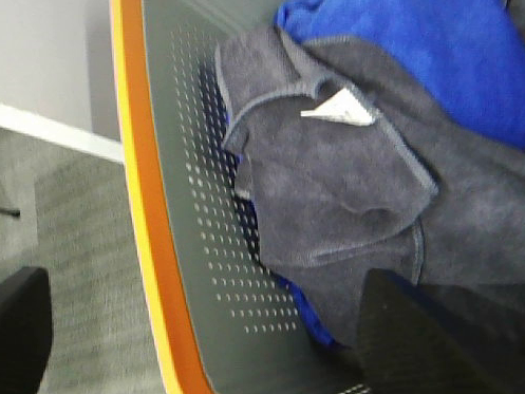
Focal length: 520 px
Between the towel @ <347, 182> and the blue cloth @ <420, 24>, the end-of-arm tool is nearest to the towel.
